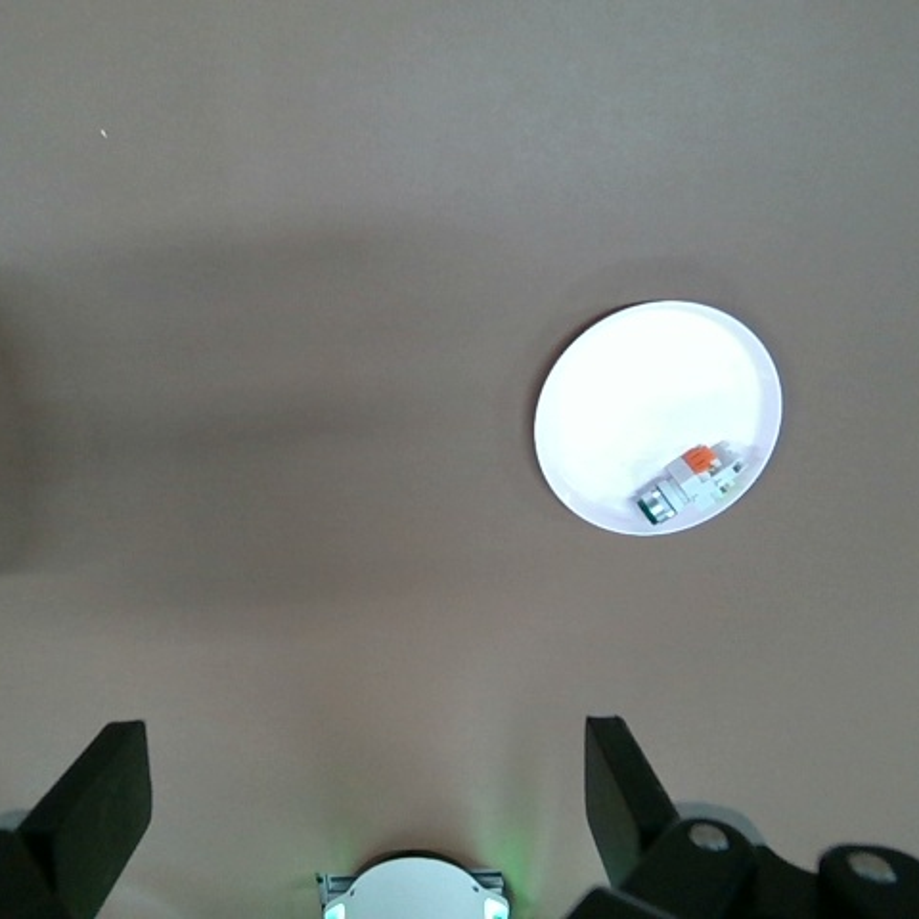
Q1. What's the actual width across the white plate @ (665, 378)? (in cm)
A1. approx. 18.6 cm

